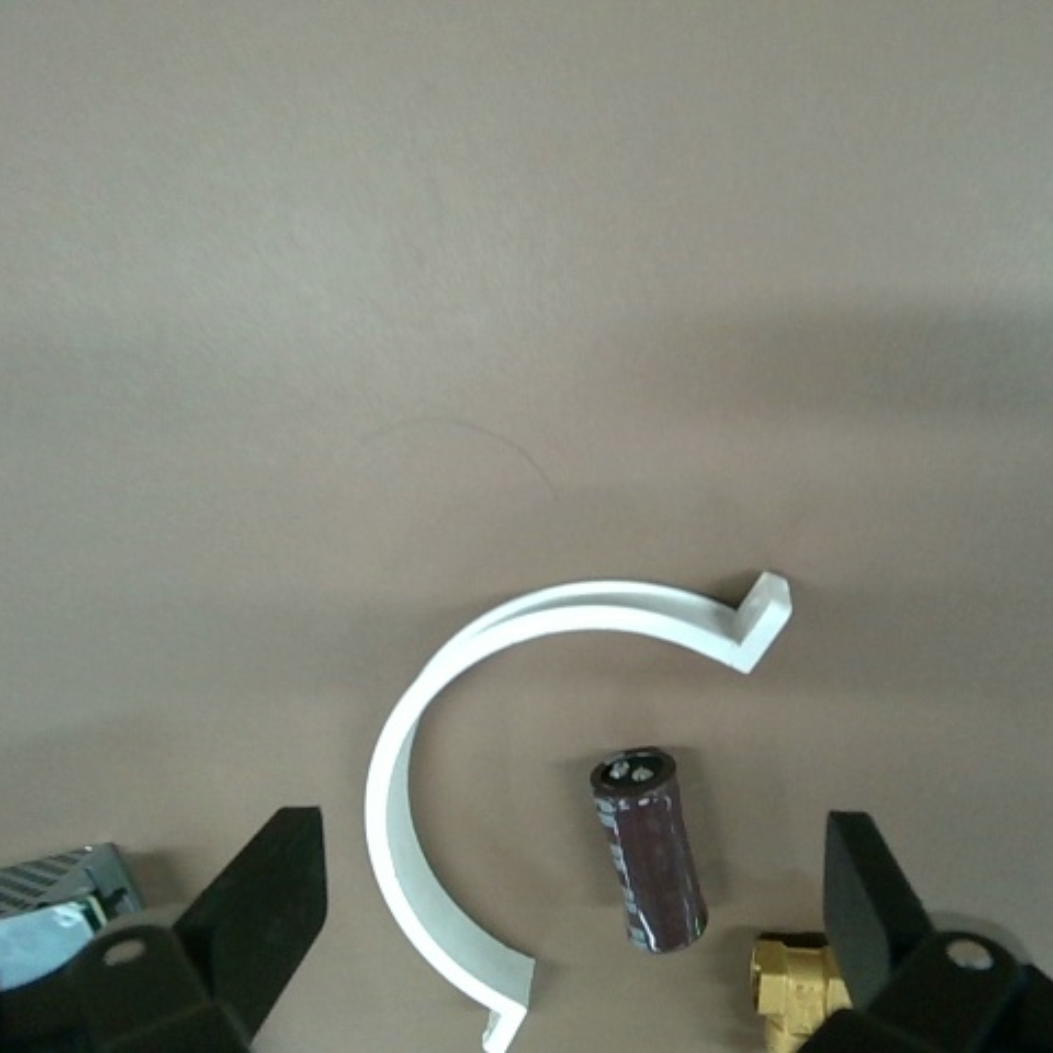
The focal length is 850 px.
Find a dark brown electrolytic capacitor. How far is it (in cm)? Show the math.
Location: (637, 779)
Opposite edges: (628, 750), (670, 950)
Apparent size = √((670 − 628)² + (950 − 750)²) = 204 px
Physical size ≈ 6.7 cm
Depth = focal length × physical size / apparent size = 850 × 6.7 / 204 = 27.9 cm
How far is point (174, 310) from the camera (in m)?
0.27
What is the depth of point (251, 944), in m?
0.12
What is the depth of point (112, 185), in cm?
25.6
